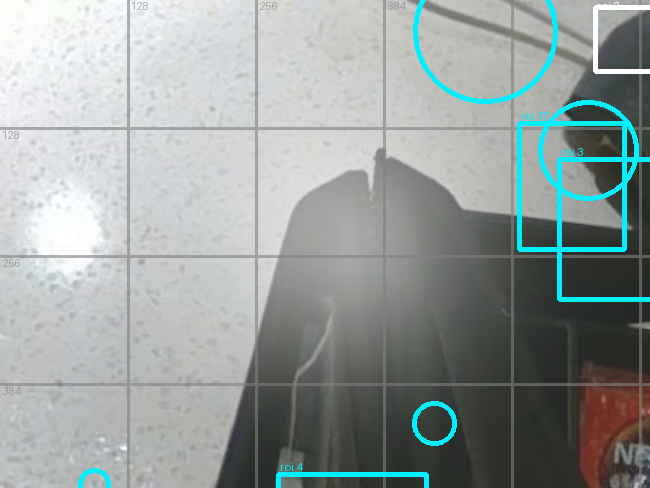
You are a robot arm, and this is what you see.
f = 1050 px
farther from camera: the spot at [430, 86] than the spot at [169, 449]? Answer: yep
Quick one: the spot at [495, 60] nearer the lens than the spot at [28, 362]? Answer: nope
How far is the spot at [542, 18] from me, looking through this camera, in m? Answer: 0.560
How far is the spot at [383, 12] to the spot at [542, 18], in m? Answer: 0.085
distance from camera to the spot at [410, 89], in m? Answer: 0.536
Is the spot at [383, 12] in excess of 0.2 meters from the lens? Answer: yep
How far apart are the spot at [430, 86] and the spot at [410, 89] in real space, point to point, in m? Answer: 0.011
